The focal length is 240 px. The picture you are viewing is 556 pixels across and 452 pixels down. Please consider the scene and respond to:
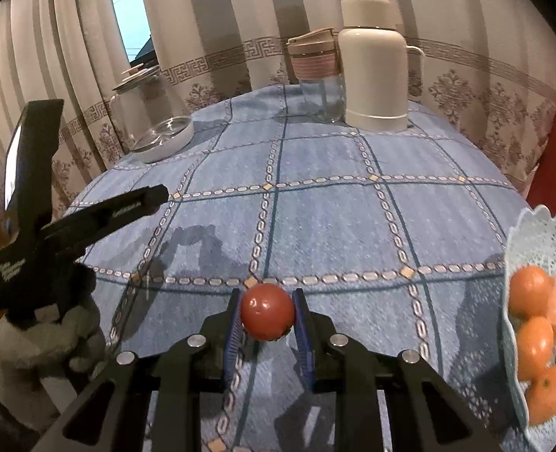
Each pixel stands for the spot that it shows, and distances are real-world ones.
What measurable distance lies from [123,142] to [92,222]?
2.195ft

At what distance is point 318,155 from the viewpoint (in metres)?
0.305

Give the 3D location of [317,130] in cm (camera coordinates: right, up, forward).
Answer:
(6.8, 16.3, 37.8)

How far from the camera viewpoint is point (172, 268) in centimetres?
21.1

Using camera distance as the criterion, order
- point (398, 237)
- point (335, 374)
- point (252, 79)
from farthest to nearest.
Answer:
point (252, 79) → point (398, 237) → point (335, 374)

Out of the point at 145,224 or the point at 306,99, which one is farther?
the point at 306,99

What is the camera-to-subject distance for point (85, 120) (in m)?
0.496

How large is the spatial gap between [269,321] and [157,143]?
1.524 ft

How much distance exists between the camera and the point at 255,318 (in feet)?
0.327

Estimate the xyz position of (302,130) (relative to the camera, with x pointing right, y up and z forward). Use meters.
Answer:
(0.043, 0.165, 0.386)

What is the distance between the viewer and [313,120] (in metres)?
0.420

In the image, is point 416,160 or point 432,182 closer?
point 432,182

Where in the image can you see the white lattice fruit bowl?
(530,231)

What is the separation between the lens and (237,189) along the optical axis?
28.6 cm

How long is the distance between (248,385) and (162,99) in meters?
0.518

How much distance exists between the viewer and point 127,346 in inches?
5.95

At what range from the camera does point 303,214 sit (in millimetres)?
234

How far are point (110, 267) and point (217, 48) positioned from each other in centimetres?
56.9
